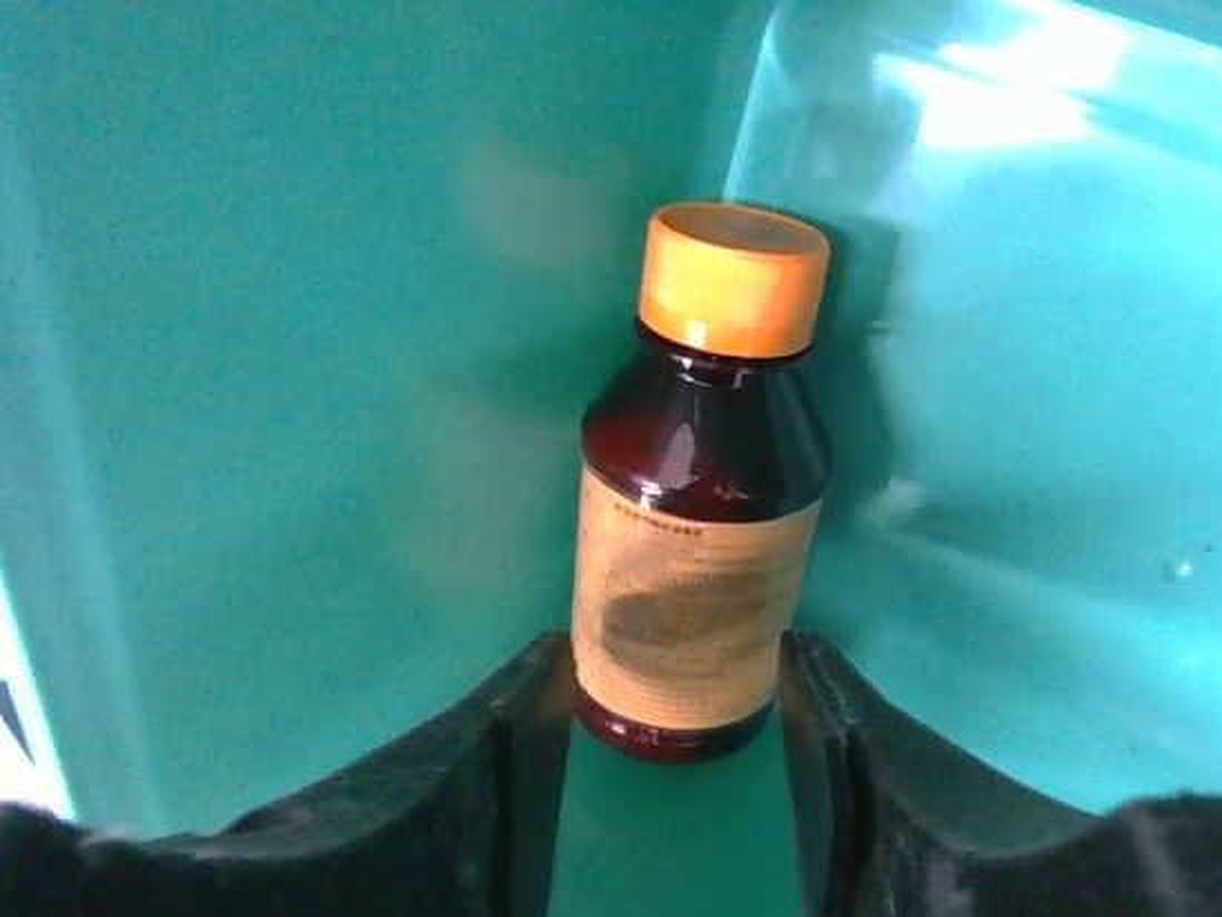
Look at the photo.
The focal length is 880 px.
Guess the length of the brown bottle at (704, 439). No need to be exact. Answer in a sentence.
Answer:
My estimate is 4 inches.
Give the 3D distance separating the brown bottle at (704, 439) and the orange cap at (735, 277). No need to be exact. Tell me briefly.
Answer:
About 1 inch apart.
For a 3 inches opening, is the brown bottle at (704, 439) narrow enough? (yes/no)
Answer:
Yes
